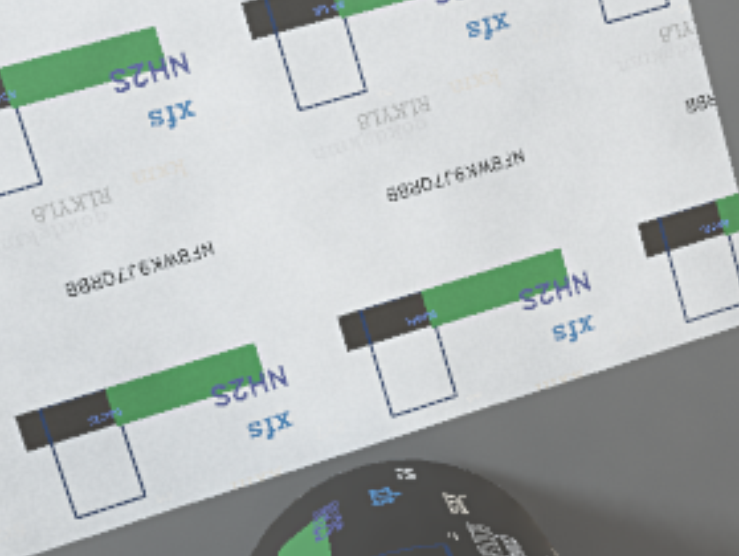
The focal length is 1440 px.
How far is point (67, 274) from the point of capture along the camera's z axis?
0.281m

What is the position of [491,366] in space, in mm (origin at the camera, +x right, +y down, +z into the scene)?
(24, 18, 290)

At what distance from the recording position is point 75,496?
0.286 metres

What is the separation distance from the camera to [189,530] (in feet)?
0.948

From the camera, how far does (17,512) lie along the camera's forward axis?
28.6 cm

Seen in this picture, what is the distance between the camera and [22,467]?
285mm

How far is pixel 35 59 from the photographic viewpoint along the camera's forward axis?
0.276m

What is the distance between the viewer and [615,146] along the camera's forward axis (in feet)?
0.939

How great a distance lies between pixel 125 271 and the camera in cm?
28.2

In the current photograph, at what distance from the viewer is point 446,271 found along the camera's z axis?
0.940 feet
